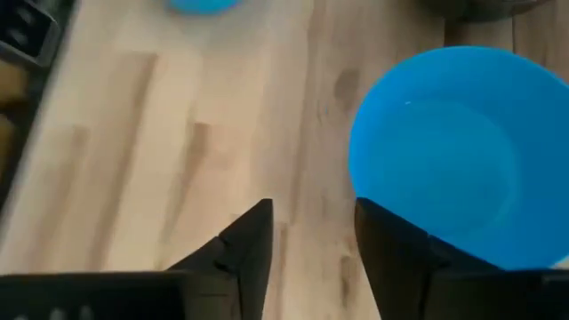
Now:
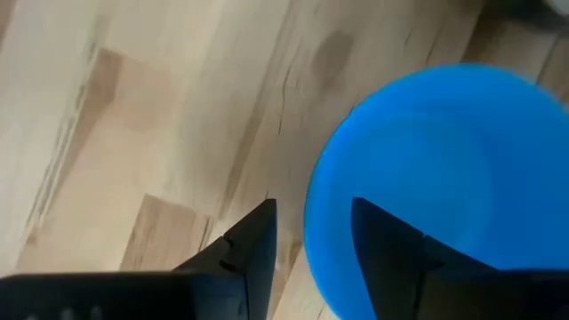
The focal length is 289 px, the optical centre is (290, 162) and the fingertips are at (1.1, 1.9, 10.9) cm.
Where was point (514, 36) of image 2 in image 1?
[477, 31]
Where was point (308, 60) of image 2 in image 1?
[330, 92]
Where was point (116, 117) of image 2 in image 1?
[208, 165]
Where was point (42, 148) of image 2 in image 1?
[160, 197]
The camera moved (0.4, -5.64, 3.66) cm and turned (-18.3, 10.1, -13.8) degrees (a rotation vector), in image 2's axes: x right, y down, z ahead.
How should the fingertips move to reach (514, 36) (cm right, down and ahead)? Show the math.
Same point in image 1: (477, 31)
Lens distortion: small
With the camera's turn undone = (477, 31) rotated by (18.3, -10.1, 13.8) degrees = (476, -27)
Parallax in y = -27 - 36 = -63 px
Pixels from centre = -27 - 162 = -189 px
Depth = (focal length × move down - pixels from centre × move ahead) / parallax = (289 × (-5.64) - (-189) × 3.66) / (-63) = (-1629.96 - (-691.74)) / (-63) = -938.22 / (-63) = 14.9 cm
Right of the camera ≈ 11.7 cm
Down from the camera ≈ -6.6 cm
Offset = (right, down, depth) - fingertips = (11.7, -6.6, 14.9) - (1.1, 1.9, 10.9) = (10.6, -8.5, 4.0) cm
Between the fingers? no
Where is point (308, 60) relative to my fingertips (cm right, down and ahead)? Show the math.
Same point in image 1: (330, 92)
Lens distortion: small
With the camera's turn undone = (330, 92) rotated by (18.3, -10.1, 13.8) degrees = (310, -8)
Parallax in y = -8 - 60 = -68 px
Pixels from centre = -8 - 162 = -170 px
Depth = (focal length × move down - pixels from centre × move ahead) / parallax = (289 × (-5.64) - (-170) × 3.66) / (-68) = (-1629.96 - (-622.2)) / (-68) = -1007.76 / (-68) = 14.8 cm
Right of the camera = (x - centre x) × depth / focal length = (308 - 290) × 14.8 / 289 = 0.9 cm
Down from the camera = (y - centre y) × depth / focal length = (60 - 162) × 14.8 / 289 = -5.2 cm
Offset = (right, down, depth) - fingertips = (0.9, -5.2, 14.8) - (1.1, 1.9, 10.9) = (-0.2, -7.1, 3.9) cm
Between the fingers? no
